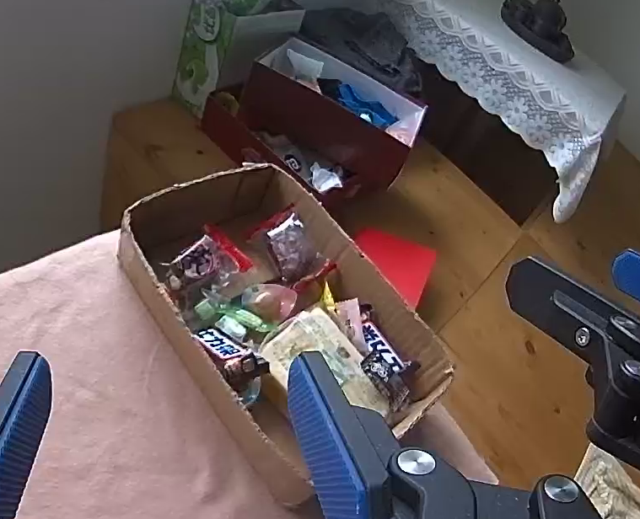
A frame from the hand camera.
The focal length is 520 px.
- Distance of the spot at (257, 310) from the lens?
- 0.429 meters
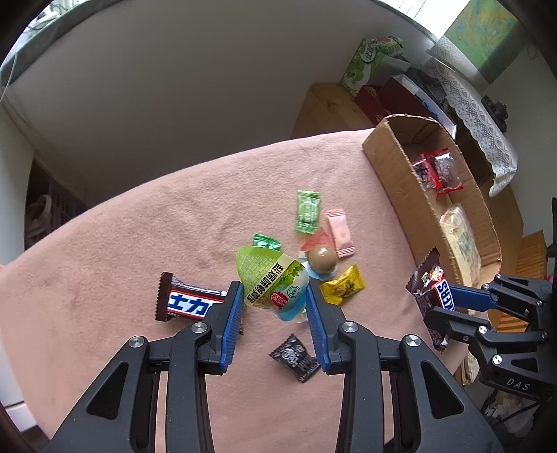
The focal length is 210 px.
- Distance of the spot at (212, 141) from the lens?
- 0.759 meters
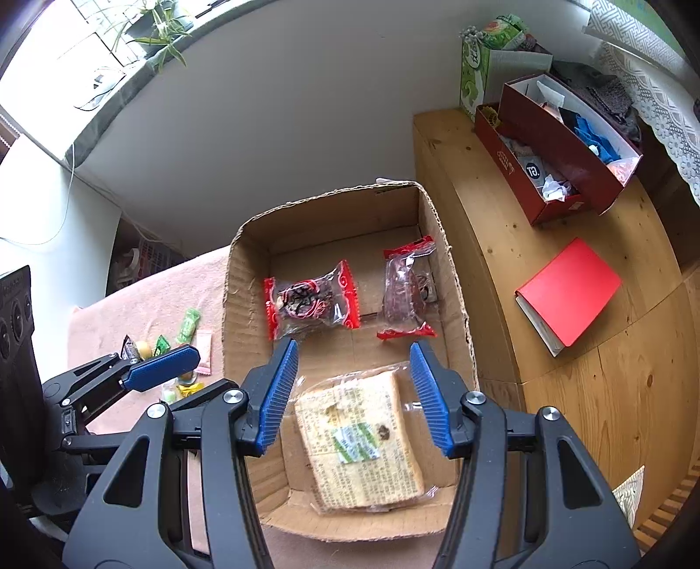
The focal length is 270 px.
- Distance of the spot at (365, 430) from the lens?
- 0.169 meters
